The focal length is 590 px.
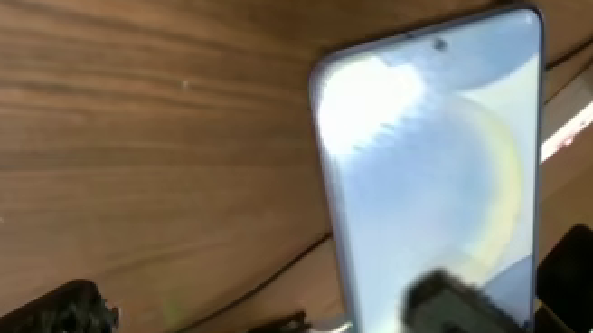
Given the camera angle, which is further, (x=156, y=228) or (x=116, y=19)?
(x=156, y=228)

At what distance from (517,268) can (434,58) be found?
0.320 feet

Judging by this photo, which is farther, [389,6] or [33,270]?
[33,270]

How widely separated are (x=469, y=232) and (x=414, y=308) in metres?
0.031

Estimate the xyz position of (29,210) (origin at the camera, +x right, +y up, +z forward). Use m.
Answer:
(-0.103, -0.016, 0.254)

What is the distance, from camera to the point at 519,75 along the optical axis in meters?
0.166

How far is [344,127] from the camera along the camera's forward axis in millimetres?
155

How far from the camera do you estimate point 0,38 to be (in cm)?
17.2

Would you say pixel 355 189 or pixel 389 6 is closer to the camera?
pixel 355 189

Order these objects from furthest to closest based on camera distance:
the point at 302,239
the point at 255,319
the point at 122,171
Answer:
the point at 255,319
the point at 302,239
the point at 122,171

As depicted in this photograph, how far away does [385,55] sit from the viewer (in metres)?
0.147

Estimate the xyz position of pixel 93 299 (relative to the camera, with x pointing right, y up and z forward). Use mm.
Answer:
(-32, -21, 102)

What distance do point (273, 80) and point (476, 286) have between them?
0.378 ft

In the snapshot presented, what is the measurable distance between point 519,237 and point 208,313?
332 mm

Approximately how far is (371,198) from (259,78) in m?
0.093

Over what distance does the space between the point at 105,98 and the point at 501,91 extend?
0.439 feet

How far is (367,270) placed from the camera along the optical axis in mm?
185

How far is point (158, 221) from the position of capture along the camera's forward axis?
0.313 meters

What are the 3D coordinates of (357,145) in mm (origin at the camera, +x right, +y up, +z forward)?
(17, 6, 159)

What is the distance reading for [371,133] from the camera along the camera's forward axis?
6.23 inches

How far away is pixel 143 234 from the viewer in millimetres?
318

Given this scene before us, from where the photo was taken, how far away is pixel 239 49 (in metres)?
0.222

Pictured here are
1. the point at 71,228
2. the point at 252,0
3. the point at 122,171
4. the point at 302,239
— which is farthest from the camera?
the point at 302,239
